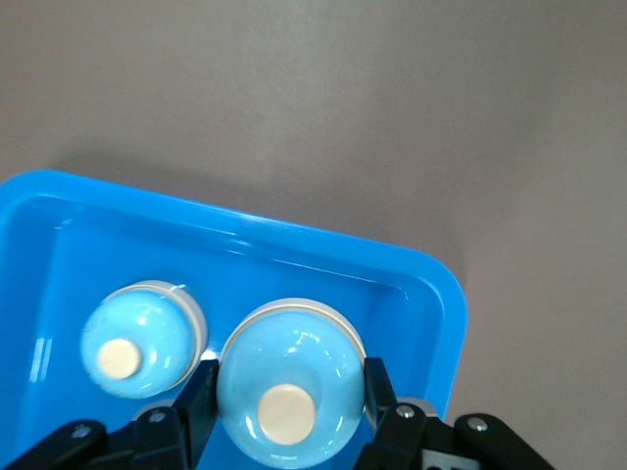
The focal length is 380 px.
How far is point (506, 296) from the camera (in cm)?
23.6
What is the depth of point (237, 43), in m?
0.23
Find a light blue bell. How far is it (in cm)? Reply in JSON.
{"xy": [289, 382], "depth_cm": 12.6}
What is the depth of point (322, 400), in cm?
12.8
